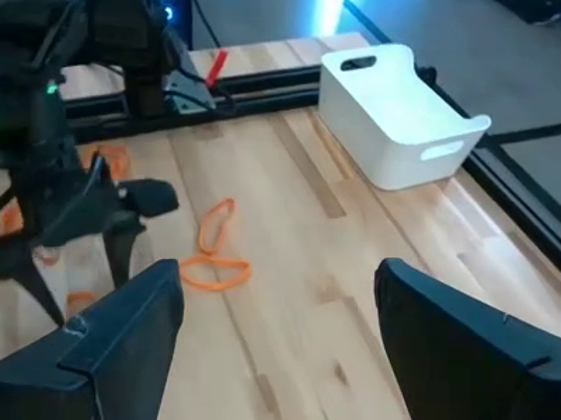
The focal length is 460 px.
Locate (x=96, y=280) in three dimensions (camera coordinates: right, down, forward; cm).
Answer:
(-17.9, 6.9, 42.9)

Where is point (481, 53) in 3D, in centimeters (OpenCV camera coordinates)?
(113.0, -88.4, 265.2)

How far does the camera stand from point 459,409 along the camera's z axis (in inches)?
3.01

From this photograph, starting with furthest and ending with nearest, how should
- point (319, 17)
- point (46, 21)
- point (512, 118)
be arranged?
point (319, 17), point (512, 118), point (46, 21)

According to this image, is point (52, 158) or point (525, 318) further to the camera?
point (525, 318)

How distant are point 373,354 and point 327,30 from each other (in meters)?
2.569

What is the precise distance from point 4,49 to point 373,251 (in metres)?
0.383

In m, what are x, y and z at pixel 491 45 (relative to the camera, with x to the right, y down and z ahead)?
(1.226, -0.963, 2.743)

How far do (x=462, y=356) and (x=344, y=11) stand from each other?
3.090 m

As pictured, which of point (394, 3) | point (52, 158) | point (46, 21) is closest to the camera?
point (46, 21)

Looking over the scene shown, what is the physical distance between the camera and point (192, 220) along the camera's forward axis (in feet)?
1.626

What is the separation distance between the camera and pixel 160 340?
0.085m

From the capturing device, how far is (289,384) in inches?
15.26

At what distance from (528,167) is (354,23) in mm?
1363

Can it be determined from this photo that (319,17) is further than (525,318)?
Yes

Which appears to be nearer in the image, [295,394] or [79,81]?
[295,394]

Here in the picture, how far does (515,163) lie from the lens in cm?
201.1

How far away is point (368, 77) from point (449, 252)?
11.10 inches

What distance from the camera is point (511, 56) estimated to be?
2.670 m

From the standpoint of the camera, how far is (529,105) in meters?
2.332

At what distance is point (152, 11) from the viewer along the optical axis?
472 millimetres

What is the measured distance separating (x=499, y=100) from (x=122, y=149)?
2252 millimetres

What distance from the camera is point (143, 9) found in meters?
0.458
